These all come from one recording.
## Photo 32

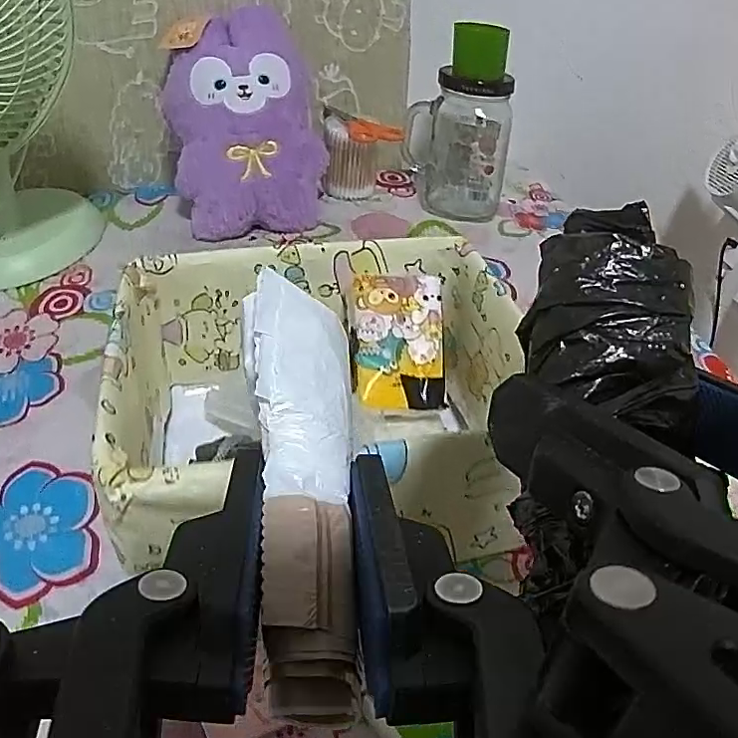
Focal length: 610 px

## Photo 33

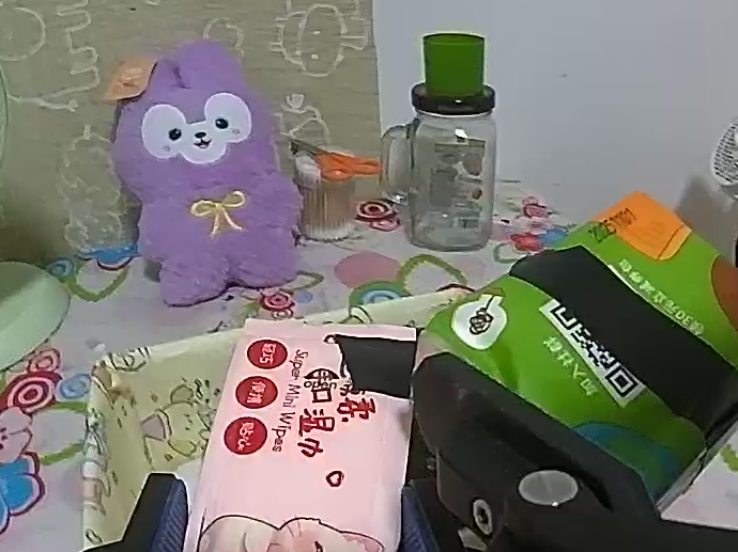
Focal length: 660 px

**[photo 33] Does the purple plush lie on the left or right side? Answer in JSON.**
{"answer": "left"}

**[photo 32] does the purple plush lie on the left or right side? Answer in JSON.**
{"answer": "left"}

